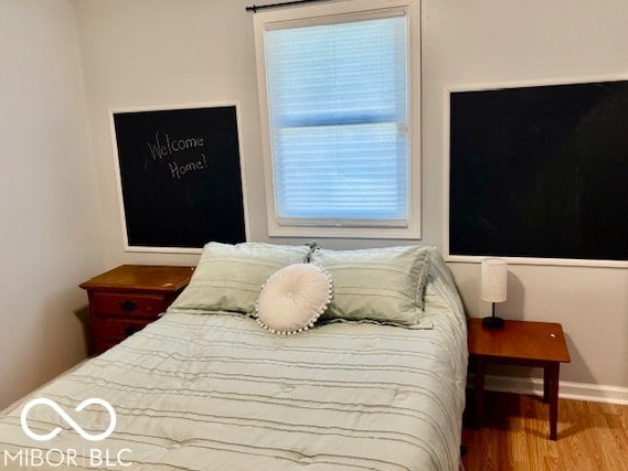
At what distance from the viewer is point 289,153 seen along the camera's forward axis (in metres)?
2.90

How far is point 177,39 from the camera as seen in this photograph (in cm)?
297

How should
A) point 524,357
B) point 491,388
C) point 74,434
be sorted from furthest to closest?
1. point 491,388
2. point 524,357
3. point 74,434

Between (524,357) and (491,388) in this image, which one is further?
(491,388)

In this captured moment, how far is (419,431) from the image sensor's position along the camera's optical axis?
1.45 m

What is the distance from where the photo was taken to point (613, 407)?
2564mm

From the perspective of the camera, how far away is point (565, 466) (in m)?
2.15

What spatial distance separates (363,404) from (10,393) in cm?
221

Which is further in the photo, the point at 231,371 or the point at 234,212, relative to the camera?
the point at 234,212

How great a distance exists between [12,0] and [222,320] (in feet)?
6.96

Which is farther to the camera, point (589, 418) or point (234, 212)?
point (234, 212)

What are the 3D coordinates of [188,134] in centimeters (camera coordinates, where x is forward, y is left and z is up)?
(306, 78, 63)

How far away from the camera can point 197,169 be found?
308cm

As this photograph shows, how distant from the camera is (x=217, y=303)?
98.5 inches

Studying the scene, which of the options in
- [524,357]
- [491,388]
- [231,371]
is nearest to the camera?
[231,371]

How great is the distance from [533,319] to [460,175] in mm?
871

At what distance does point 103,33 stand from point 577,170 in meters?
2.88

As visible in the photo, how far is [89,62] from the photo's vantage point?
321 centimetres

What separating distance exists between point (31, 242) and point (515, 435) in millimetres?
2821

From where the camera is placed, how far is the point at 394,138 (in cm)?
269

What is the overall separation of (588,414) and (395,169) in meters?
1.62

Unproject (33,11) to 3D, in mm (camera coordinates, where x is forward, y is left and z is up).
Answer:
(2879, 1619, 1295)

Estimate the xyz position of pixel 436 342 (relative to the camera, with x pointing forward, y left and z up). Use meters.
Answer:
(2.04, -0.51, -0.44)
